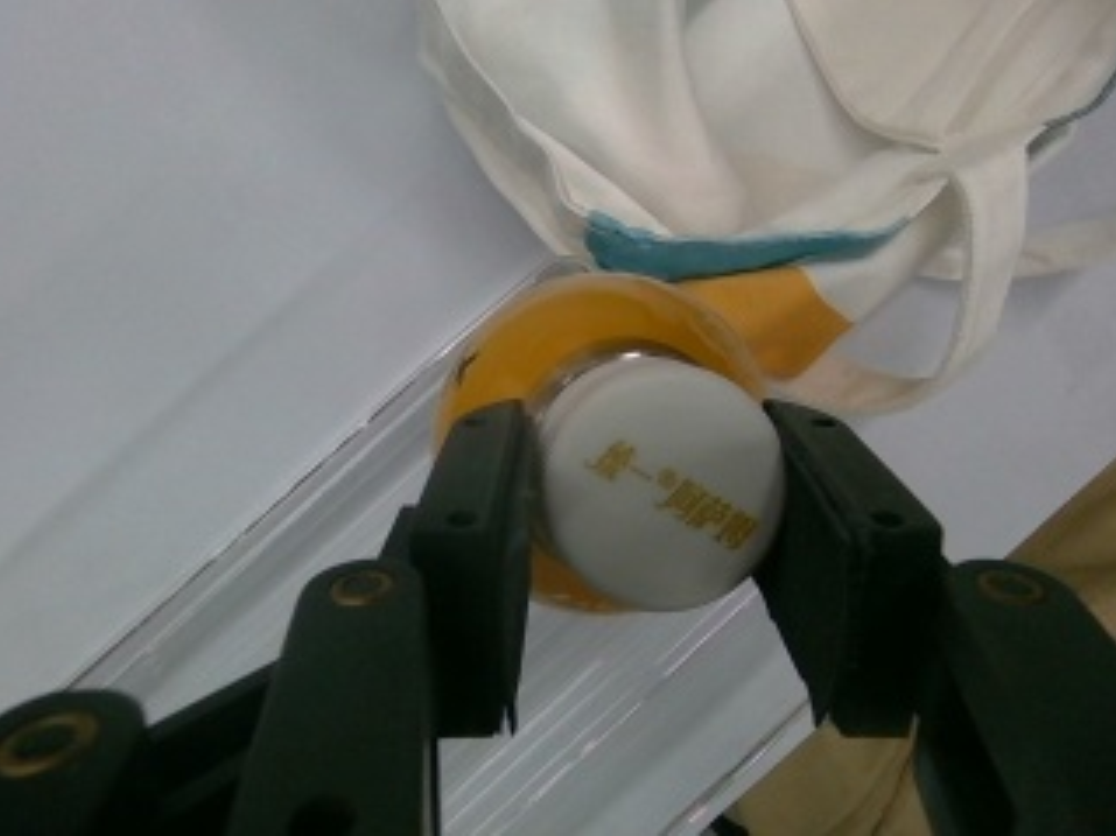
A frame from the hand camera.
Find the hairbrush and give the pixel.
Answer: I'd need a view that shows the hairbrush, and this one doesn't.
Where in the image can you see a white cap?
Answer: column 659, row 491
